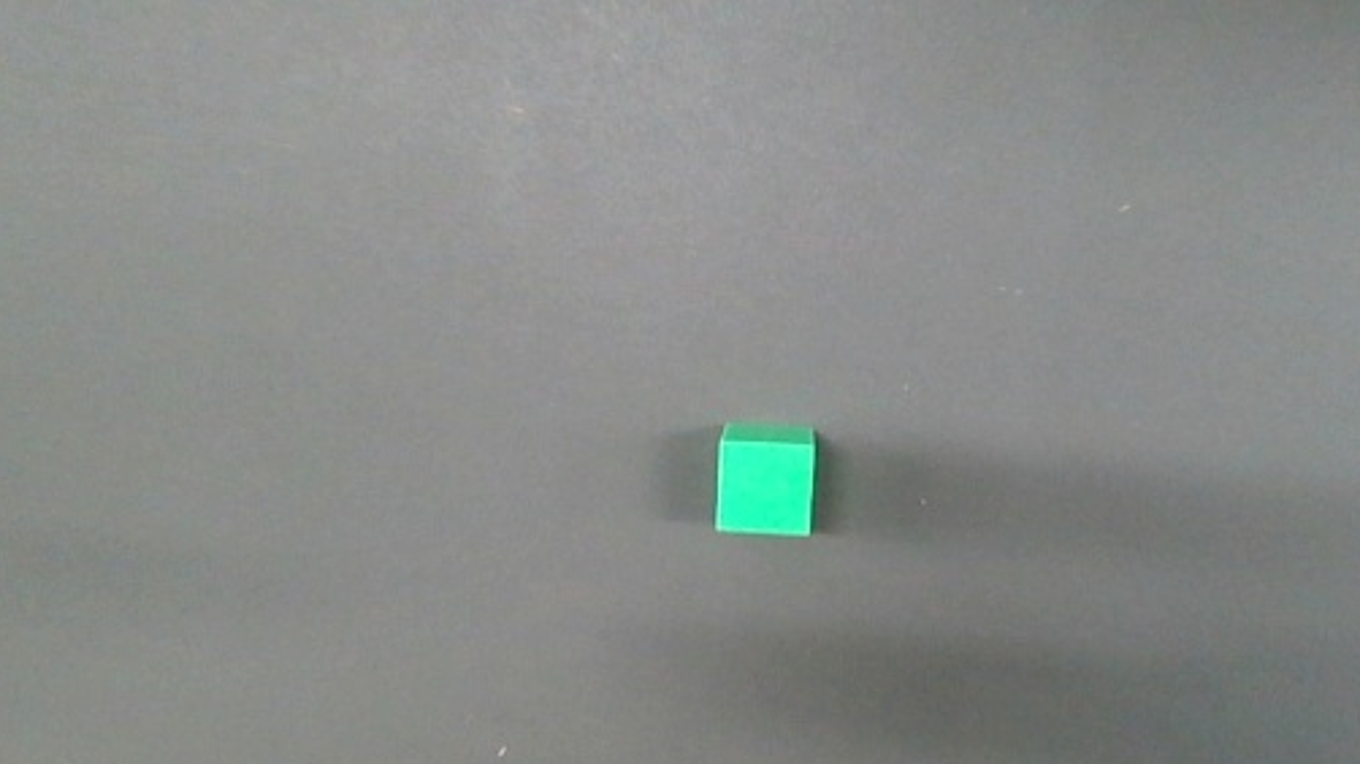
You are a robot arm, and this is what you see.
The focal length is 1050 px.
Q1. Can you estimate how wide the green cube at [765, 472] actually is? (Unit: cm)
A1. My estimate is 4 cm.

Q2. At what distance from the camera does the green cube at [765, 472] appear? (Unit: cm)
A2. Approximately 39 cm.

